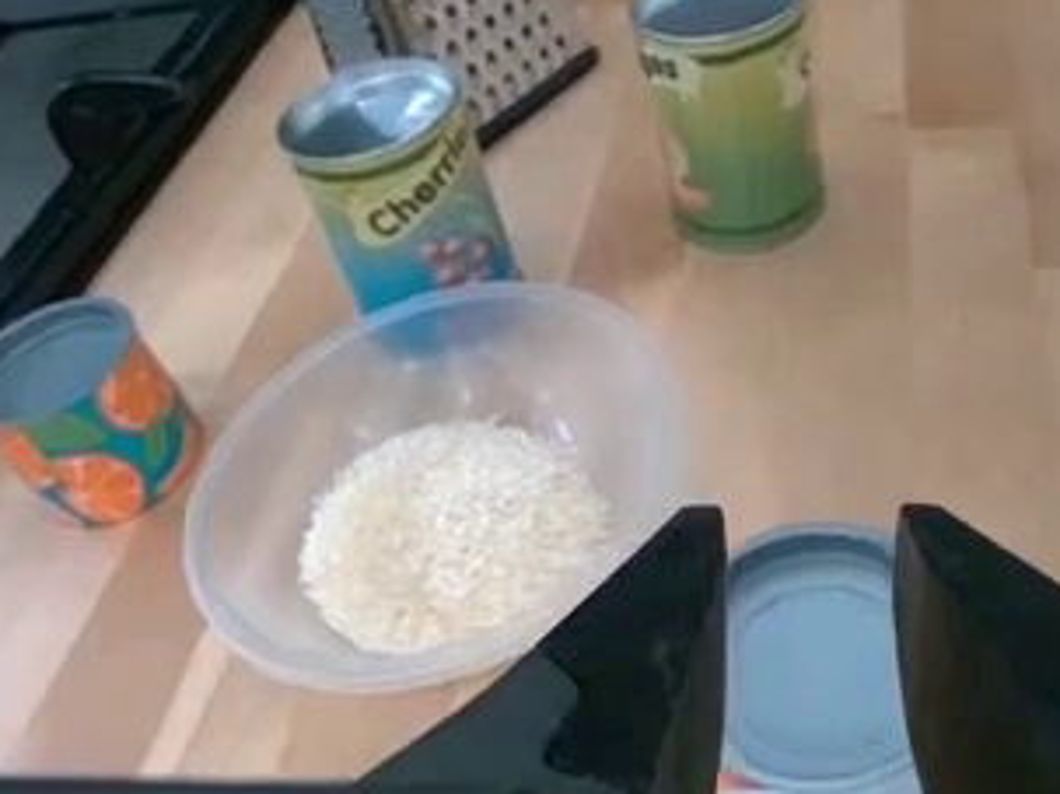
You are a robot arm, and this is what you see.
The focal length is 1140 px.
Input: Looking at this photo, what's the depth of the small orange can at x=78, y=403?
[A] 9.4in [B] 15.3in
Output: B
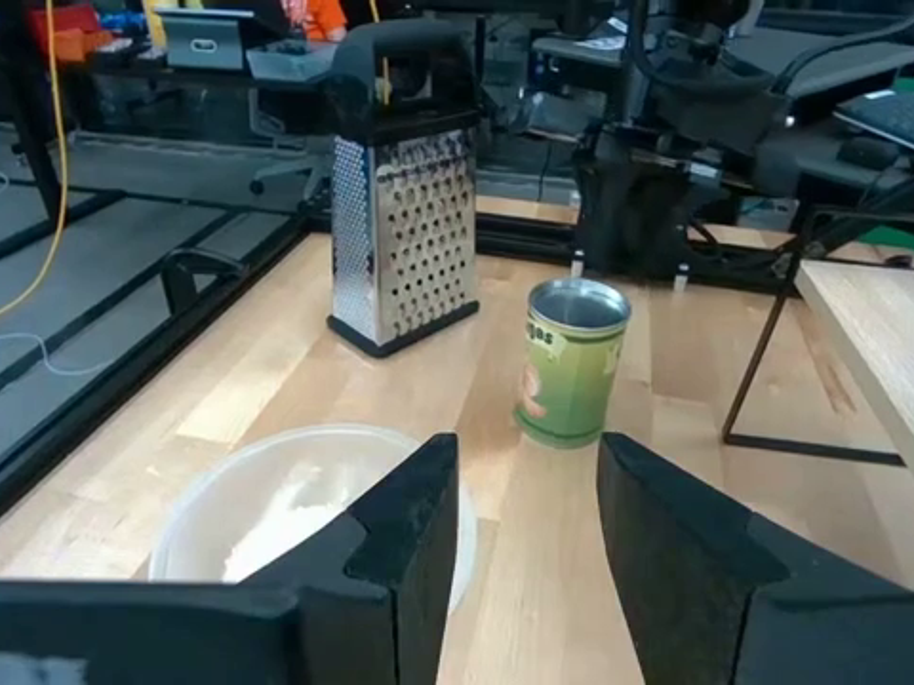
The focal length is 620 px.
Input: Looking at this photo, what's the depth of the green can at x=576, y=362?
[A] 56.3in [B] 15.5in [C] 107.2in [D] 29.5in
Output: B
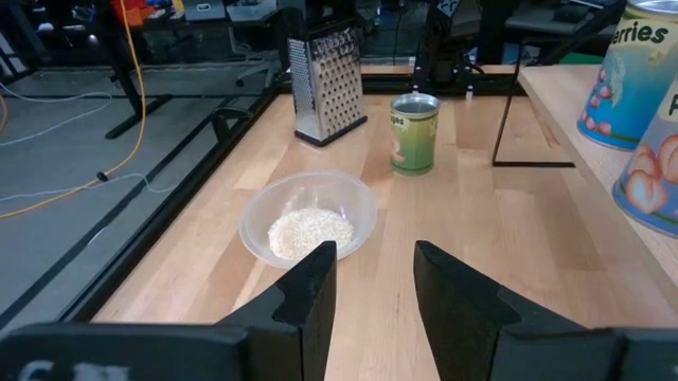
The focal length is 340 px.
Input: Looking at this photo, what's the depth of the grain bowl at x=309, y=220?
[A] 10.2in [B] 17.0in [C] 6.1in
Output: B
